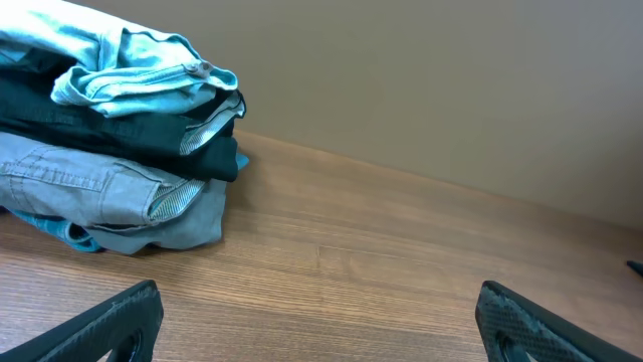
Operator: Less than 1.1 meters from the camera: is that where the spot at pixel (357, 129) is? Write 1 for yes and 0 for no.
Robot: 1
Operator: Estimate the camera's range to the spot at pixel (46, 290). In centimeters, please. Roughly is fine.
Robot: Approx. 25 centimeters.
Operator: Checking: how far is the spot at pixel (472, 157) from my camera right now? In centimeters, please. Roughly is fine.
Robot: Approx. 66 centimeters.
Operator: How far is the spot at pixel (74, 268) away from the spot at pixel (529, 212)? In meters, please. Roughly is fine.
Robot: Approx. 0.77 meters.
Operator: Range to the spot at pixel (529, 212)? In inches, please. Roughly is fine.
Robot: Approx. 27 inches.
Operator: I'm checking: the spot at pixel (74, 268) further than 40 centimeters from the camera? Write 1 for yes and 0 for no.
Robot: 0
